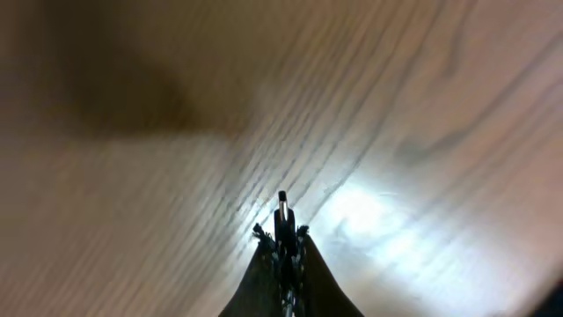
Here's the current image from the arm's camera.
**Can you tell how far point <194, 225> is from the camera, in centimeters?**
That's 15.7 cm.

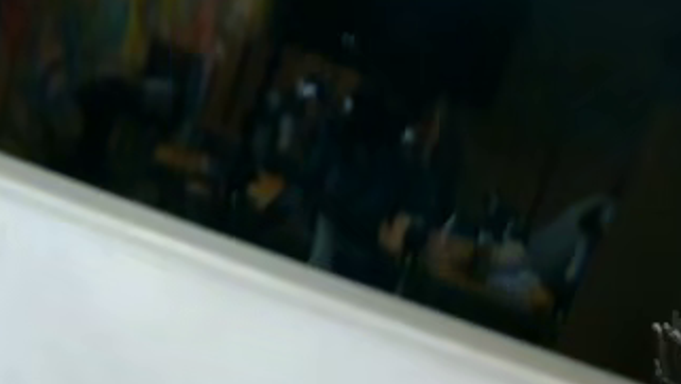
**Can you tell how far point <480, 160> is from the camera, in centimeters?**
That's 75.5 cm.

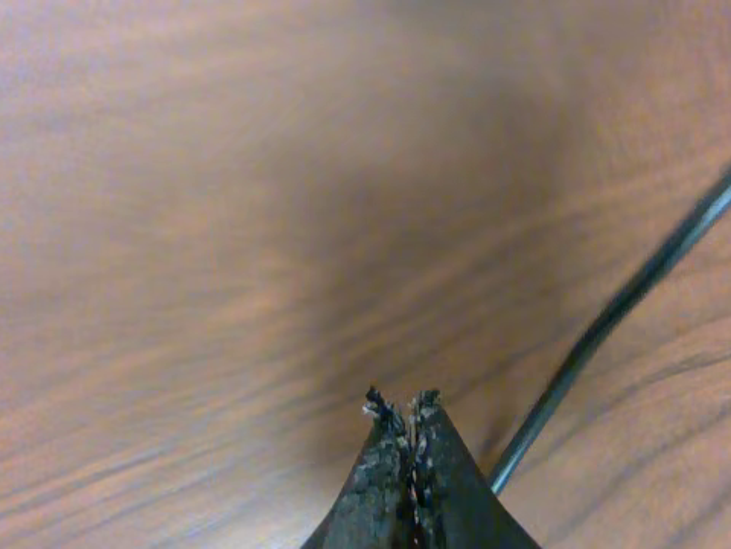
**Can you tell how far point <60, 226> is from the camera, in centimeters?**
That's 14.7 cm.

